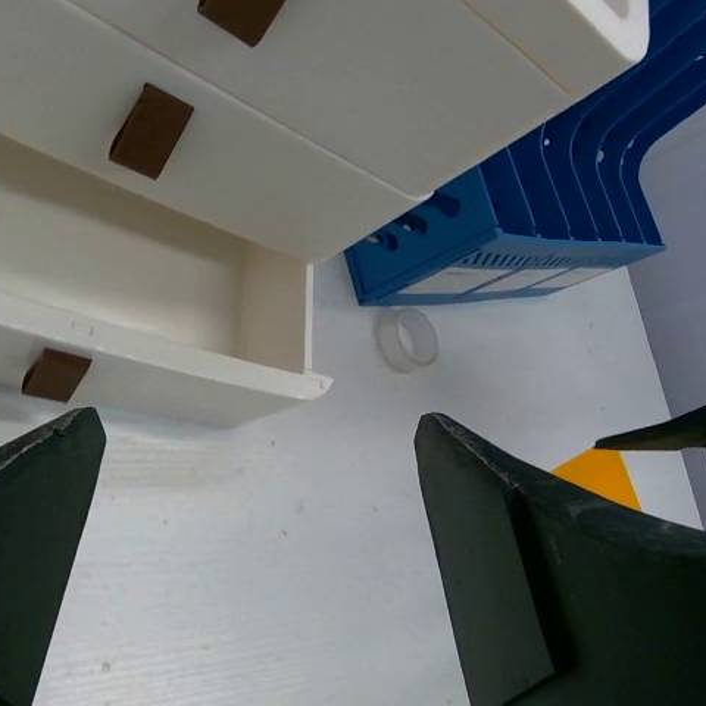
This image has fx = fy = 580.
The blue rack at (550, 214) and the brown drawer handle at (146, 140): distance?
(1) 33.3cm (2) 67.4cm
(1)
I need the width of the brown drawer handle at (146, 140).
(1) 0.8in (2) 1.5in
(1)
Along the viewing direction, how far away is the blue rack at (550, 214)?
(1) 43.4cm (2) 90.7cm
(1)
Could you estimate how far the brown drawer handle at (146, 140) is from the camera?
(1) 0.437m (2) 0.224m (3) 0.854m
(2)
